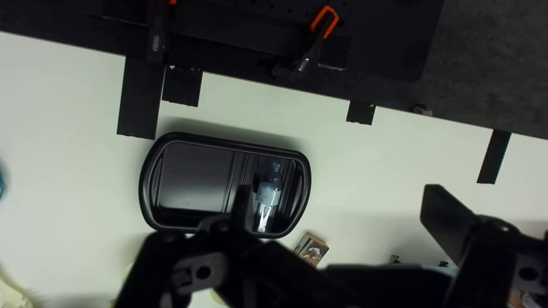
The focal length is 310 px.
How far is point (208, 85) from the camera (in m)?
0.44
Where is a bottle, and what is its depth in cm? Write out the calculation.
Position in the image: (269, 191)
Endpoints: (261, 232), (275, 158)
Size in pixels = sqrt((275 - 261)**2 + (232 - 158)**2) = 75 px
Physical size ~ 12.0 cm
Depth = focal length * physical size / size in pixels = 310 * 12.0 / 75 = 49.6 cm
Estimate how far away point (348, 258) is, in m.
0.61
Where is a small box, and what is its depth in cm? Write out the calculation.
Position in the image: (311, 249)
Endpoints: (300, 241), (322, 257)
Size in pixels = sqrt((322 - 300)**2 + (257 - 241)**2) = 27 px
Physical size ~ 4.6 cm
Depth = focal length * physical size / size in pixels = 310 * 4.6 / 27 = 52.8 cm
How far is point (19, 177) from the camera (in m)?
0.42
